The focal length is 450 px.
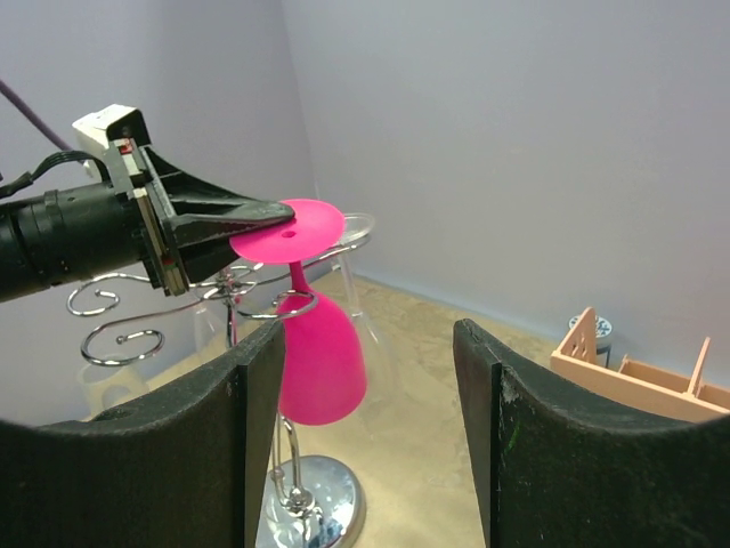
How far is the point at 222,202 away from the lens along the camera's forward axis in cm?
29.6

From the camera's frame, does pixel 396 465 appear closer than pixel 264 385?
No

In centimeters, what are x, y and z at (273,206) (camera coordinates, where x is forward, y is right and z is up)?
(30.4, -6.7, 5.0)

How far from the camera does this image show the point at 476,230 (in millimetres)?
795

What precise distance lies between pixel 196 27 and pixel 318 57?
0.223m

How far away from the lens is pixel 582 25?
21.65 inches

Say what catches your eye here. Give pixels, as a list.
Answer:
- pink wine glass (322,362)

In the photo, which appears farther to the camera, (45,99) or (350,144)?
(350,144)

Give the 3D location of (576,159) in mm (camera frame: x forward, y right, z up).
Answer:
(625, 287, 170)

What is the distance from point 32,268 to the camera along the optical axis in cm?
25.5

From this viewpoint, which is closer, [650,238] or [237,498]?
[237,498]

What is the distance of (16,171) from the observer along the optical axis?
0.632m

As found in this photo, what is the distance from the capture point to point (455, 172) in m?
0.772

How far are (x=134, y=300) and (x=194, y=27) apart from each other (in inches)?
19.05

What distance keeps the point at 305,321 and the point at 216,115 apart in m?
0.659

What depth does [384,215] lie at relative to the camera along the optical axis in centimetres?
93.3

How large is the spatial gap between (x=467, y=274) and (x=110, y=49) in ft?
2.288

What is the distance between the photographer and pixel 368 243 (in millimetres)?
1010
